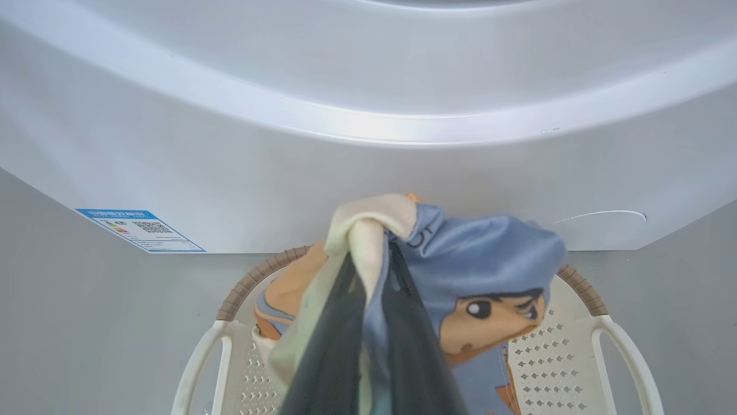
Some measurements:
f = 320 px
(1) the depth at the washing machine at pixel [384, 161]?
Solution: The depth of the washing machine at pixel [384, 161] is 0.190 meters.
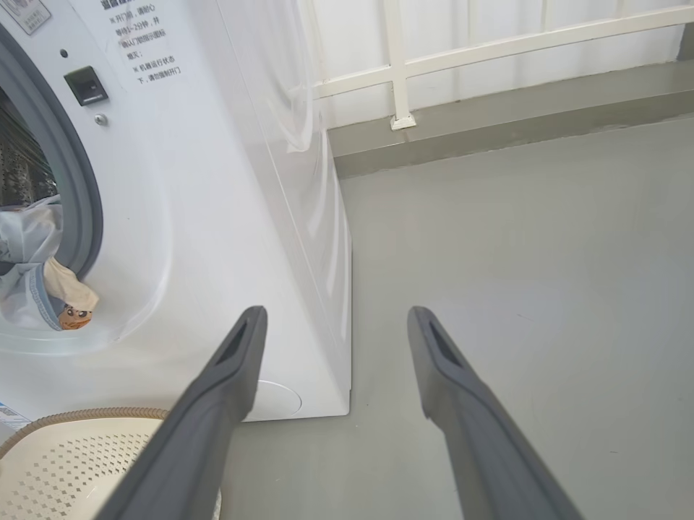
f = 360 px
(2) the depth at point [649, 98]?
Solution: The depth of point [649, 98] is 0.835 meters.
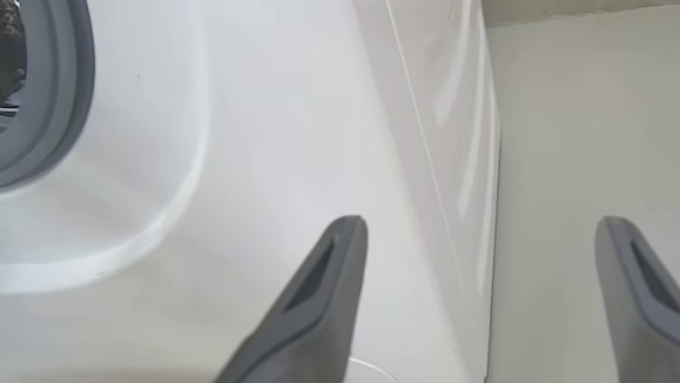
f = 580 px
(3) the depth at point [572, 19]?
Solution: The depth of point [572, 19] is 0.868 meters.
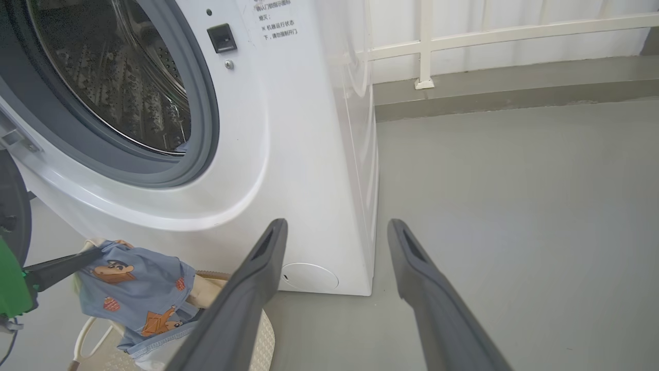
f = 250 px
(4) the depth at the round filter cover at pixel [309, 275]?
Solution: The depth of the round filter cover at pixel [309, 275] is 0.433 meters.
